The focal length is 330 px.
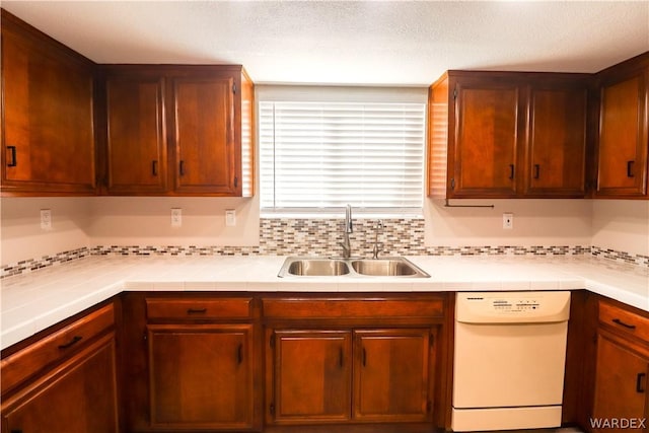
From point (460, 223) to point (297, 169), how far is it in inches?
50.4

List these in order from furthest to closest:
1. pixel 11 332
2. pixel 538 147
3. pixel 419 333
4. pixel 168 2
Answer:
pixel 538 147
pixel 419 333
pixel 168 2
pixel 11 332

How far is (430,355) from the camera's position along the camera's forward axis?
5.95ft

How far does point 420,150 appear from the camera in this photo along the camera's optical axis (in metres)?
2.46

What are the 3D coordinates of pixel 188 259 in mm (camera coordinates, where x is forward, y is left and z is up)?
(2295, 951, -297)

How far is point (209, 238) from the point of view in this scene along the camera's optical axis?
2.40 m

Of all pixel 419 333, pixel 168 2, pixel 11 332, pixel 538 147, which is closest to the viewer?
pixel 11 332

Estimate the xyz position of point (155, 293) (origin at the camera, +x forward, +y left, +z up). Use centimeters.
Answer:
(174, 89, -41)

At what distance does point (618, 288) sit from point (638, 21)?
124 centimetres

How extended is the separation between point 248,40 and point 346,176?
3.70 feet

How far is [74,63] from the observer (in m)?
1.84

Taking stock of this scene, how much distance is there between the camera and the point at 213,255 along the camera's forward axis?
2387 mm

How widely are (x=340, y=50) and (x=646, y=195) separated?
188cm

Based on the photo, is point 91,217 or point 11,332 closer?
point 11,332

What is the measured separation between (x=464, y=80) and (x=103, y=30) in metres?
2.03

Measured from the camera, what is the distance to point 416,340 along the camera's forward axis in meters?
1.80

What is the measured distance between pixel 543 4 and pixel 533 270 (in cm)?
140

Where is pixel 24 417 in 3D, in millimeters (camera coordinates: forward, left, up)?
(1187, 1080, -724)

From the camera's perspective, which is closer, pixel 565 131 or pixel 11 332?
pixel 11 332

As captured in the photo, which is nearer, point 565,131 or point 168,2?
point 168,2

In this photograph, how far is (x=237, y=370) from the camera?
1783 millimetres

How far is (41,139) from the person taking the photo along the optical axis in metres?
1.62

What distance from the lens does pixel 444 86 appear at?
2.15 m
